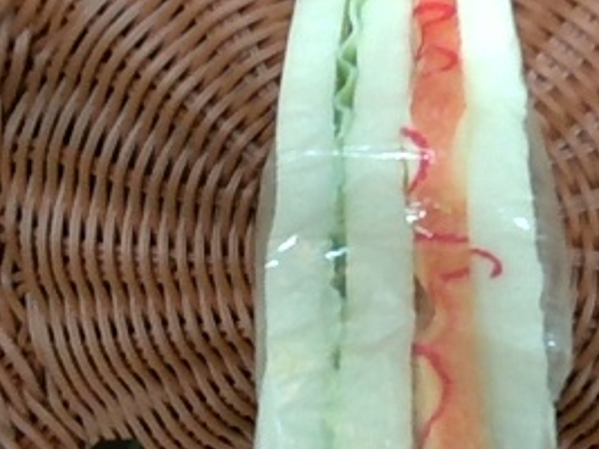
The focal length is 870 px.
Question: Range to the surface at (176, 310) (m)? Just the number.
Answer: 0.255

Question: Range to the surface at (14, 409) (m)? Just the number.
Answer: 0.263

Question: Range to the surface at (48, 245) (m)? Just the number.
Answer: 0.258

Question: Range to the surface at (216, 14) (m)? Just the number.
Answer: 0.236

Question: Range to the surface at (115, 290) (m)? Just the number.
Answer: 0.257

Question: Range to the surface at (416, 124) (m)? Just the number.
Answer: 0.159

